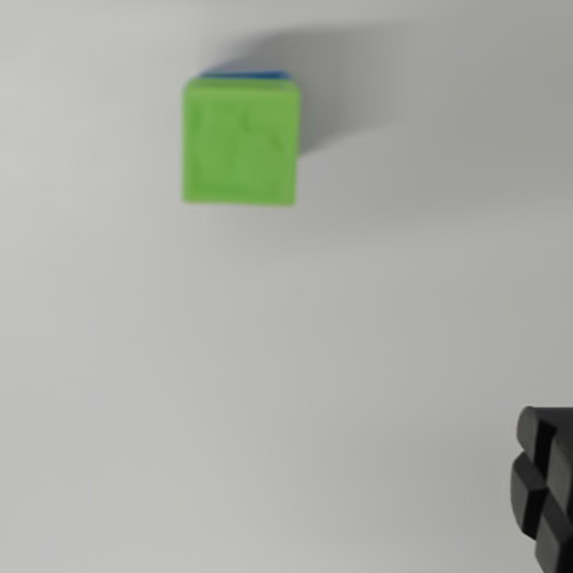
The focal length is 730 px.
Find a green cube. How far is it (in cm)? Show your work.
Pixel: (241, 120)
Opposite edges: (185, 141), (298, 141)
Apparent size = 298 - 185 = 113 px
True size ≈ 5.3 cm
Depth = focal length * true size / apparent size = 730 * 5.3 / 113 = 34.2 cm
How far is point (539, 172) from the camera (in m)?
0.446
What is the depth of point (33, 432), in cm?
50.1
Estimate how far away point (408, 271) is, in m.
0.465
